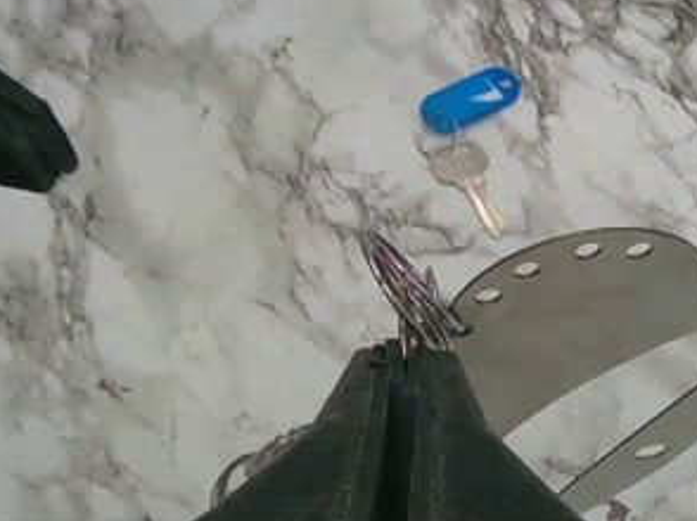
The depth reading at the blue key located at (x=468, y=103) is 0.411 m.
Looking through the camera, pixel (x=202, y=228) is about 0.409 m away.
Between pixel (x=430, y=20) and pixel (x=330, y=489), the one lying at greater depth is pixel (x=430, y=20).
